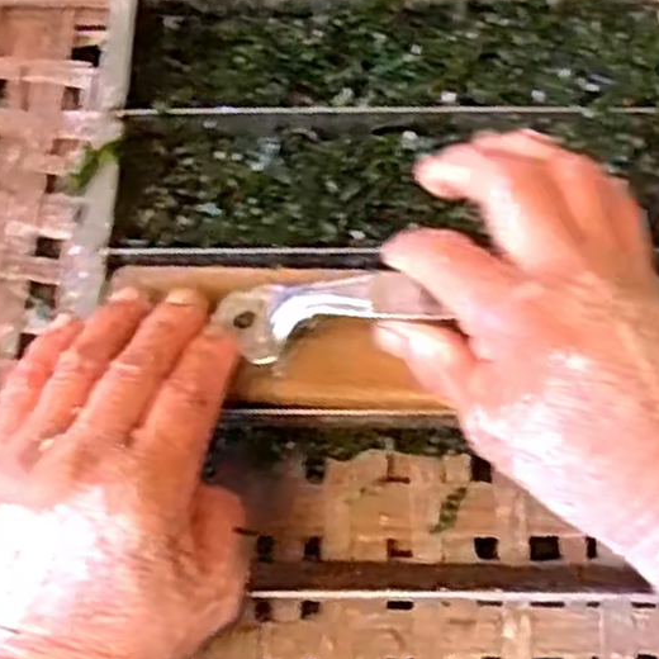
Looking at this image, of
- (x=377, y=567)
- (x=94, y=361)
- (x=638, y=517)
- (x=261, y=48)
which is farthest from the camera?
(x=261, y=48)

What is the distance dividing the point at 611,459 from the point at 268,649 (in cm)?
14.7

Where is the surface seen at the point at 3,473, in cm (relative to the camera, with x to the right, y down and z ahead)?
(-9.8, 4.3, 29.6)

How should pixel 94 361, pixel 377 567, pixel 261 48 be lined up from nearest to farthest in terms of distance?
pixel 94 361
pixel 377 567
pixel 261 48

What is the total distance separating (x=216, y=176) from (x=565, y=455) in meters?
0.198

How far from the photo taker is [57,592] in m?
0.284

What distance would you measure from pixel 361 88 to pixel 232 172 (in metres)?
0.067

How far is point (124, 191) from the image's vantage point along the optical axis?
0.386m

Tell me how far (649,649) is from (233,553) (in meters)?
0.151

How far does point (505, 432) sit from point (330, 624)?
109 millimetres

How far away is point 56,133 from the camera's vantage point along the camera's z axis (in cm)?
42.5

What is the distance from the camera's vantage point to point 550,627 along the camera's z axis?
343 mm

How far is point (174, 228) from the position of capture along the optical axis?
1.283 ft

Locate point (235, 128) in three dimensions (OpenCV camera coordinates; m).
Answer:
(-0.040, -0.085, 0.403)

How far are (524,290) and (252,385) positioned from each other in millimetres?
109

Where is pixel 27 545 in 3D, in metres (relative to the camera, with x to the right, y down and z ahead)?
(-0.088, 0.063, 0.289)

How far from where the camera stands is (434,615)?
34.7 centimetres

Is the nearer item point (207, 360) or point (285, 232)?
point (207, 360)

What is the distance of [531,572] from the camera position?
0.347 meters

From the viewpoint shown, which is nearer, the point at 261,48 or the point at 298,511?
the point at 298,511

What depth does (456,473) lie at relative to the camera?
364 mm

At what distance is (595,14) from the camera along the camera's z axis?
0.404 m

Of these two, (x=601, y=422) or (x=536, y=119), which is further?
(x=536, y=119)
